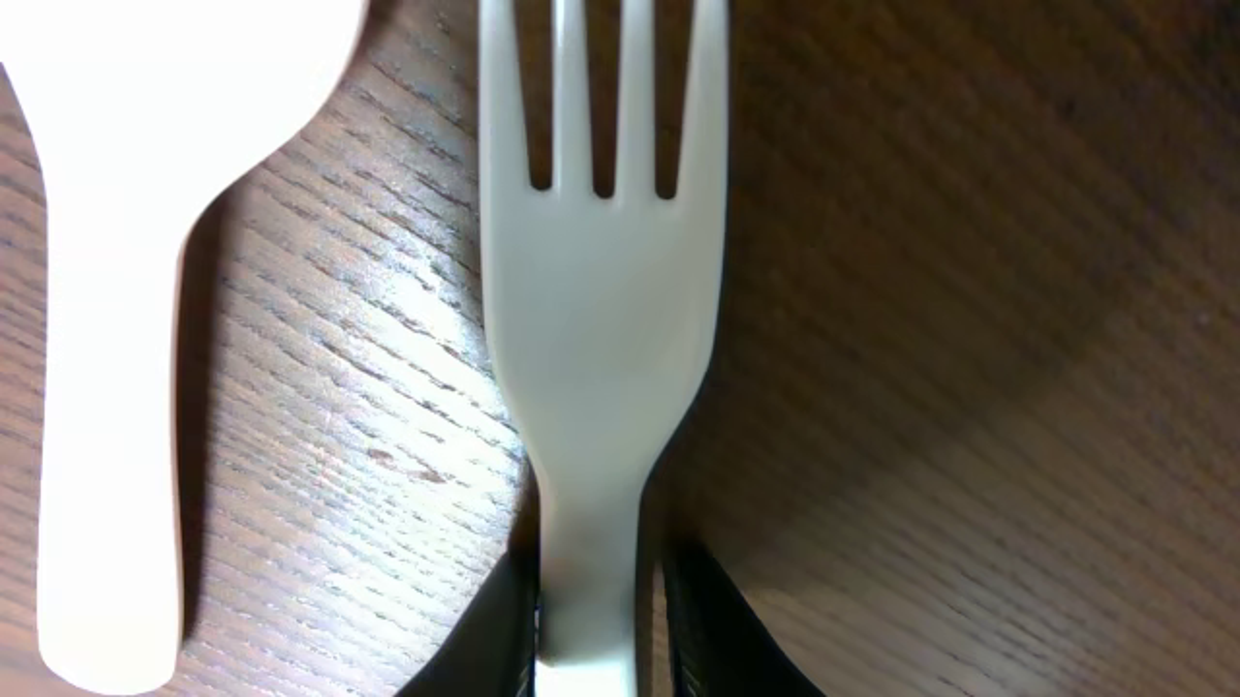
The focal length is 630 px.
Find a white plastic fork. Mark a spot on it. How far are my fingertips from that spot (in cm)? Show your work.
Where the fingertips would meet: at (619, 571), depth ≈ 9.5 cm
White plastic fork: at (601, 264), depth ≈ 6.8 cm
Forward = object depth - fingertip depth = 6.8 - 9.5 = -2.7 cm
Right of the fingertips ≈ -0.2 cm
Down from the fingertips ≈ -4.3 cm
Distance = √(forward² + right² + down²) = √((-2.7)² + (-0.2)² + (-4.3)²) = 5.1 cm
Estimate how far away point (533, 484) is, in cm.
9.1
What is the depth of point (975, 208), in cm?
6.6
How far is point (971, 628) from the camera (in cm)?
10.0
